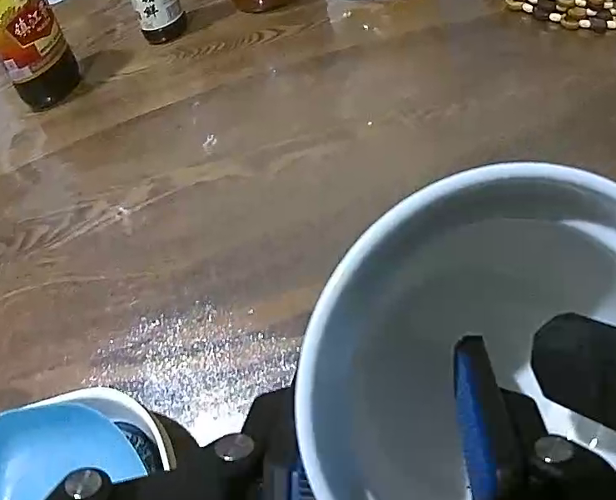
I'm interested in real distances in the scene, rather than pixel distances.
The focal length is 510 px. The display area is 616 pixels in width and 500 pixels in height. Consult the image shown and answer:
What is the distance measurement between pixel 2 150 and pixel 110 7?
21.8 centimetres

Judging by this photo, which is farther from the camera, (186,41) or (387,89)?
(186,41)

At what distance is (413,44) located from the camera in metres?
0.36

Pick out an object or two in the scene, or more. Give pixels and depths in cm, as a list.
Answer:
- bench [137,211]: 31.7 cm

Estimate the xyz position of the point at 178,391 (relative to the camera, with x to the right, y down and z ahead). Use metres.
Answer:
(-0.067, 0.070, 0.244)

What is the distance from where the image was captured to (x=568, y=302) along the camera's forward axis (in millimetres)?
104

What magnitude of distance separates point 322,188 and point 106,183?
0.515 ft

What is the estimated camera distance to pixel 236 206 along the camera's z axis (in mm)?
303

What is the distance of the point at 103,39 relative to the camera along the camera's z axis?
46.1 centimetres

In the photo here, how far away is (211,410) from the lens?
23.6cm

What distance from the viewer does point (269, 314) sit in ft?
0.85

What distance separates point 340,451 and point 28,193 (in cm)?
35.5

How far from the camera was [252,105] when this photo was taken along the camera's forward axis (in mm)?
353

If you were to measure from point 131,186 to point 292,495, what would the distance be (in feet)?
0.96

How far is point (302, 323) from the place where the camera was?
0.830 feet

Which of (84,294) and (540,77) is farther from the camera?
(540,77)

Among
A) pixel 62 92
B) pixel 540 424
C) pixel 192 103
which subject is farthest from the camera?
pixel 62 92

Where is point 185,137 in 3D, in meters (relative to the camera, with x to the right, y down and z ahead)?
(-0.088, -0.077, 0.347)
